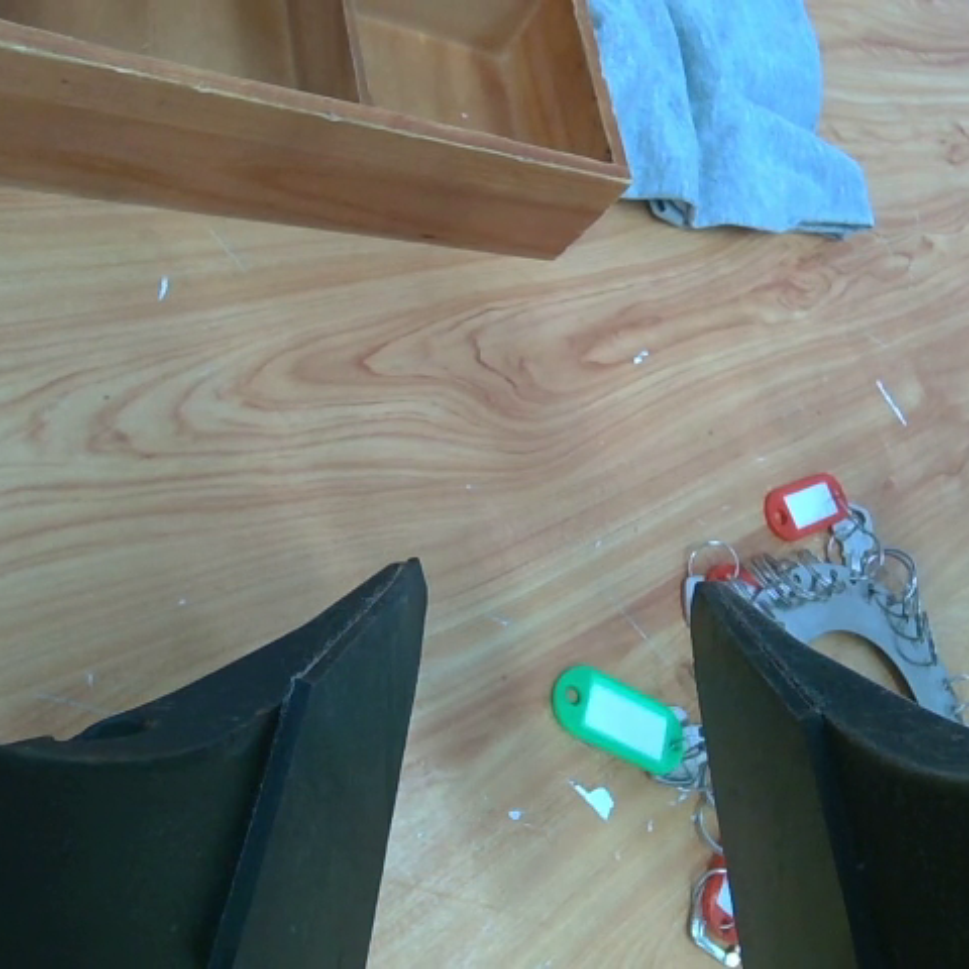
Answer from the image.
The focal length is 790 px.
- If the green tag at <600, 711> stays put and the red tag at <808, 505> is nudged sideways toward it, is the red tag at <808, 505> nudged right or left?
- Left.
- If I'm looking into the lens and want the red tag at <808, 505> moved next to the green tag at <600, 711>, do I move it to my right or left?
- Right.
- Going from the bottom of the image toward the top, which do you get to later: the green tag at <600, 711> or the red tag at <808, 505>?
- The red tag.
